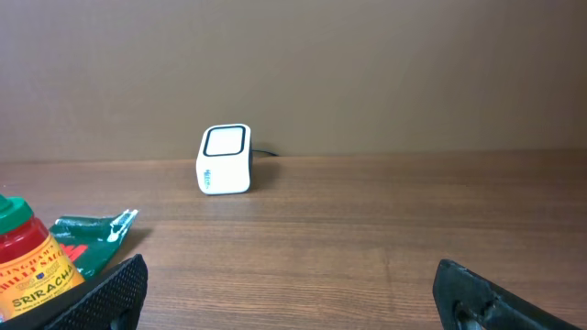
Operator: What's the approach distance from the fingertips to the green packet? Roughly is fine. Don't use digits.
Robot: Twenty-five centimetres.
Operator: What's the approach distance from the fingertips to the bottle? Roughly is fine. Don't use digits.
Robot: Ten centimetres.
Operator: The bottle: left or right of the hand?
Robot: Left.
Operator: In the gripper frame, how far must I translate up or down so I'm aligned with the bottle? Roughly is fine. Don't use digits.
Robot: Down ten centimetres.
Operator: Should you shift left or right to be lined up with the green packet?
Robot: Left.
